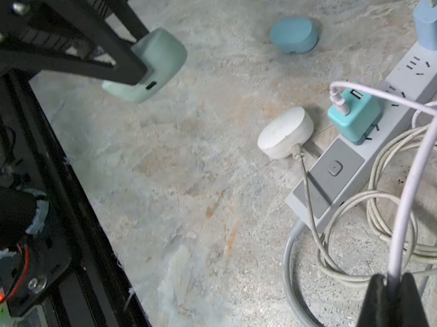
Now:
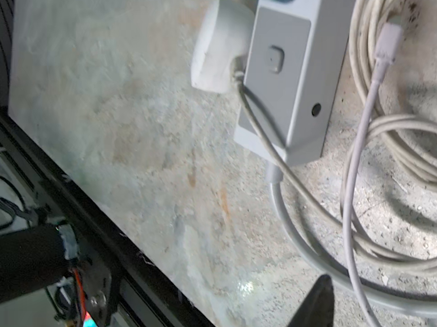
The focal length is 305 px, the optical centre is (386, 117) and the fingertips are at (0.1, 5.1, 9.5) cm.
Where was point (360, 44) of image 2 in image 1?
[379, 164]
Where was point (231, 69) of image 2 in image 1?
[293, 149]
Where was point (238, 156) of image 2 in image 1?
[263, 210]
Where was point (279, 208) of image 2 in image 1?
[286, 257]
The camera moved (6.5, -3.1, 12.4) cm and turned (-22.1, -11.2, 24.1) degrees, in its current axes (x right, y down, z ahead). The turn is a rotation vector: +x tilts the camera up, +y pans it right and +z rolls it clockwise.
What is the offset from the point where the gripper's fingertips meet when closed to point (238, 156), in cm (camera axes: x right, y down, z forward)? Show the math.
Match in image 1: (263, 210)
Lens distortion: small
Corrected for the turn = (263, 210) rotated by (22.1, 11.2, -24.1) degrees = (352, 117)
Shift in x = 352 − 238 = 114 px
Pixels from centre = 352 − 386 = -34 px
Depth = (focal length × move right − pixels from centre × move ahead) ÷ shift = (305 × 6.5 − (-34) × 12.4) ÷ 114 = (1982.5 − (-421.6)) ÷ 114 = 2404.1 ÷ 114 = 21.1 cm
Right of the camera ≈ -10.3 cm
Down from the camera ≈ 2.5 cm
From the fingertips = (right, down, depth) − fingertips = (-10.3, 2.5, 21.1) − (0.1, 5.1, 9.5) = (-10.4, -2.6, 11.6) cm
Between the fingers? no
